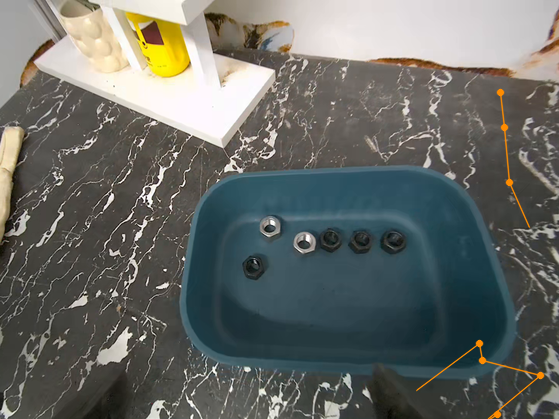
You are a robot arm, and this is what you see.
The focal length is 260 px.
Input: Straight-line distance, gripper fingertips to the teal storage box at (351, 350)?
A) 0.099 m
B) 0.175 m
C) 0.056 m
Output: B)
